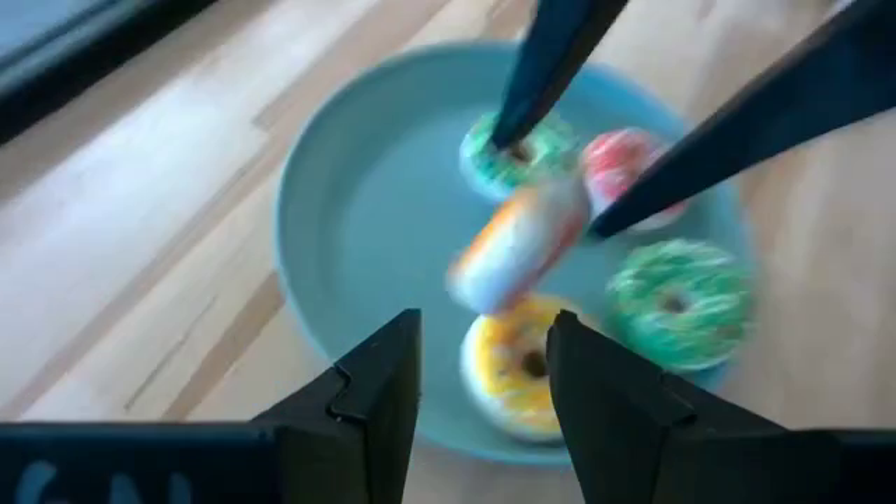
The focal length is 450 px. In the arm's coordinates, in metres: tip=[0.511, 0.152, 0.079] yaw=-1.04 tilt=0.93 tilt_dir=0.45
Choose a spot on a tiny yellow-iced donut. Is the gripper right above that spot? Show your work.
Tiny yellow-iced donut: pixel (506, 342)
Spot straight below the gripper: (465, 392)
Error right in the image ≈ 0.012 m
Error up in the image ≈ 0.015 m
Image right, in the arm's axes = (cos(yaw), sin(yaw)) = (cos(-1.04), sin(-1.04)) = (0.506, -0.862)
Image up, in the arm's axes = (-sin(yaw), cos(yaw)) = (0.862, 0.506)
Move = error right * image right + error up * image up = 0.012 * (0.506, -0.862) + 0.015 * (0.862, 0.506) = (0.019, -0.003) m
Target = tip + move = (0.511, 0.152) + (0.019, -0.003) = (0.530, 0.149) m
Distance to move = sqrt(0.019^2 + (-0.003)^2) = 0.019 m
Lined up (within 0.02 m)? 0.019 < 0.02, so yes
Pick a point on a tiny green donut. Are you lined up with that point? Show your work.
Tiny green donut: pixel (679, 293)
Spot straight below the gripper: (465, 392)
Error right in the image ≈ 0.079 m
Error up in the image ≈ 0.035 m
Image right, in the arm's axes = (cos(yaw), sin(yaw)) = (cos(-1.04), sin(-1.04)) = (0.506, -0.862)
Image up, in the arm's axes = (-sin(yaw), cos(yaw)) = (0.862, 0.506)
Move = error right * image right + error up * image up = 0.079 * (0.506, -0.862) + 0.035 * (0.862, 0.506) = (0.070, -0.050) m
Target = tip + move = (0.511, 0.152) + (0.070, -0.050) = (0.581, 0.102) m
Distance to move = sqrt(0.070^2 + (-0.050)^2) = 0.086 m
Lined up (within 0.02 m)? 0.086 >= 0.02, so no
